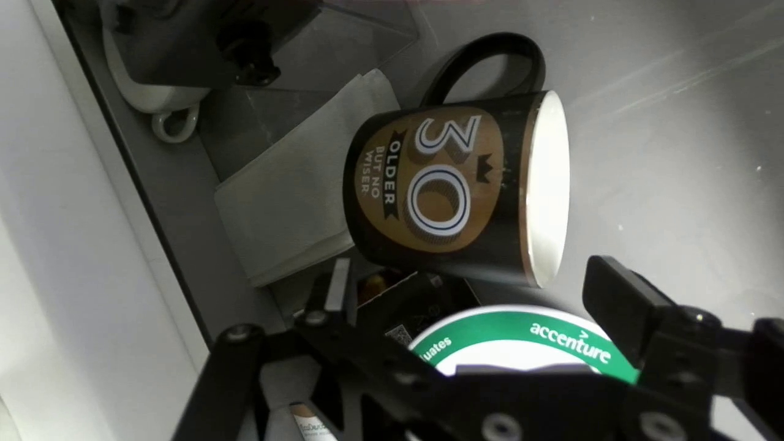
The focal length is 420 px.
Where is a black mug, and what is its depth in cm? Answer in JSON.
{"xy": [456, 176], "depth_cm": 17.3}
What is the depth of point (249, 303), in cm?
36.3
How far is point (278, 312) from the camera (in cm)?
38.0
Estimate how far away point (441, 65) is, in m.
0.253
